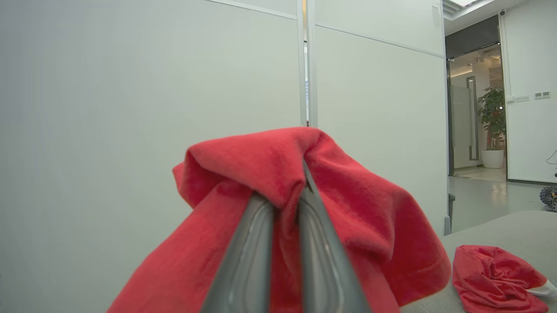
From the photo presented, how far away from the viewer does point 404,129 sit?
1.139 metres

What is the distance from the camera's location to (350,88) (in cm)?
100.2

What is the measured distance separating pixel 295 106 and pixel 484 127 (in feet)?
14.972

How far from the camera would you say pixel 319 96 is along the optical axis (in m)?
0.935

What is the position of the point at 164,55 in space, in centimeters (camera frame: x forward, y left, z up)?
(66.9, 36.5, 29.6)

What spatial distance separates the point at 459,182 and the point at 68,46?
14.296ft

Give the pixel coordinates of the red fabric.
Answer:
(357, 208)

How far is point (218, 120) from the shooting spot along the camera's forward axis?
0.744 meters

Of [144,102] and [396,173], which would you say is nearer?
[144,102]

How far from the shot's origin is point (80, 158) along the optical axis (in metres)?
0.581

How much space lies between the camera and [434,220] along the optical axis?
1.218 metres

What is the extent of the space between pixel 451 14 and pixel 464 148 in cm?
227.4

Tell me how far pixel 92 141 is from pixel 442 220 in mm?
1726

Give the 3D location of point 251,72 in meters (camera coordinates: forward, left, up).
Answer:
(0.796, 0.100, 0.285)

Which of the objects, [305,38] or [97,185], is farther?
[305,38]

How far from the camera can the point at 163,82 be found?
0.670 m

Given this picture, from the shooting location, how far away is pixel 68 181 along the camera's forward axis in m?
0.569

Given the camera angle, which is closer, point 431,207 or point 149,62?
point 149,62
